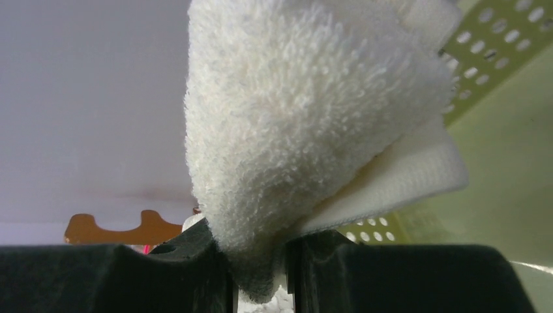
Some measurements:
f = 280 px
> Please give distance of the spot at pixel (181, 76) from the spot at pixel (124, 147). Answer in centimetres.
20.3 cm
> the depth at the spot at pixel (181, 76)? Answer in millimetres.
282 mm
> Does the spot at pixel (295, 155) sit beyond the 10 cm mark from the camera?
nope
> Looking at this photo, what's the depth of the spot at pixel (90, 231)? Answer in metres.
0.555 m
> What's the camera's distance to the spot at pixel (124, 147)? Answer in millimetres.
420 mm
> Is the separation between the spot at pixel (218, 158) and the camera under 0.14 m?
yep
